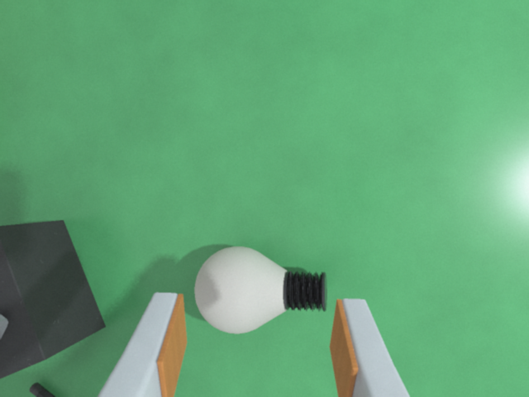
Operator: If the end effector travels 200 mm straight along where it's pointed, does it stop short of the bulb? Yes or no?
Robot: No.
Operator: Is the gap between the fingertips and the box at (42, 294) smaller than 100 mm? Yes or no?
Robot: No.
Operator: If the jaws kept going straight ahead, would they pass within 27 mm of the bulb? Yes or no?
Robot: No.
